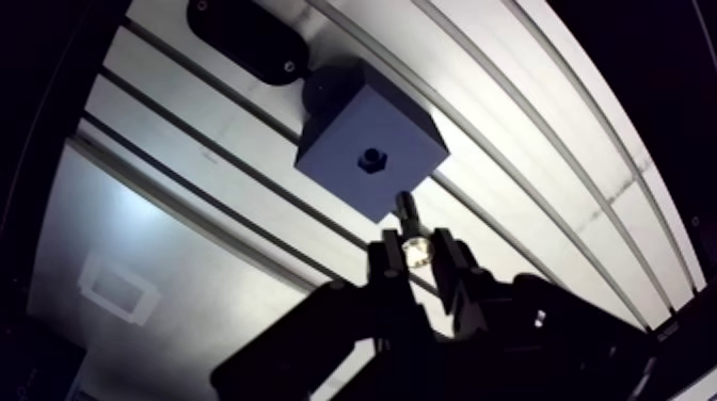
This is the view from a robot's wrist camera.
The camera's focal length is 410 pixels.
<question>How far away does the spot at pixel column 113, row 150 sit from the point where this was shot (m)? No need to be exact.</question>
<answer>The depth is 0.34 m.</answer>
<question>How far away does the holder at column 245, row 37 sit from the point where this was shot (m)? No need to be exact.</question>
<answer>The depth is 0.28 m.</answer>
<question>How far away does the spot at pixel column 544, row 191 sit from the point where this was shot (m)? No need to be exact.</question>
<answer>The depth is 0.36 m.</answer>
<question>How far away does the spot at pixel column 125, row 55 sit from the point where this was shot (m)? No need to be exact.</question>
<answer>The depth is 0.29 m.</answer>
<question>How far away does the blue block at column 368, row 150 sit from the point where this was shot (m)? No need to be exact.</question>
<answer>The depth is 0.27 m.</answer>
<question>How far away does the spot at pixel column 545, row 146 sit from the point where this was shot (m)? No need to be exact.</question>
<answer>The depth is 0.33 m.</answer>
